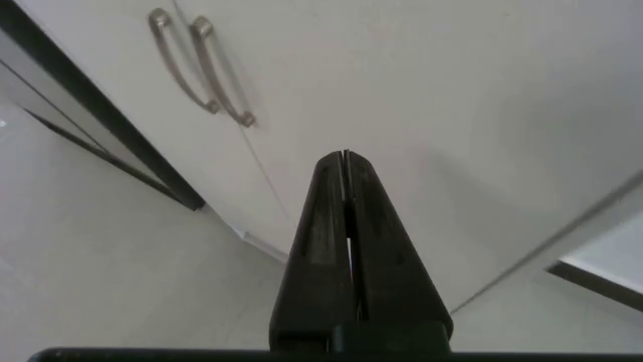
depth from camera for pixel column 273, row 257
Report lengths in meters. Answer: 0.906
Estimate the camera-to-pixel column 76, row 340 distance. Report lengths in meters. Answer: 0.903
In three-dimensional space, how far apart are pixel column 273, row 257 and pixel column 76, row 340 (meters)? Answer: 0.589
